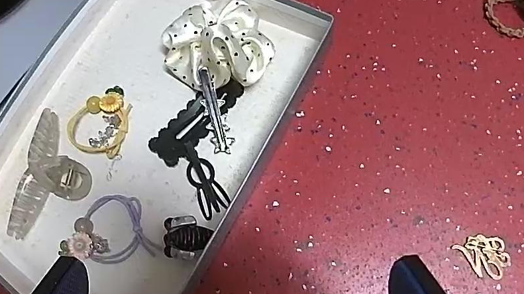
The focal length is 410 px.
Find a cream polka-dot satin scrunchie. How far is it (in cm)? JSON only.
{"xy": [215, 35], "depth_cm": 26.1}
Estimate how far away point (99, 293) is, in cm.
27.2
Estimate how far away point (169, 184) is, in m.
0.291
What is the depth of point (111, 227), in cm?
28.7
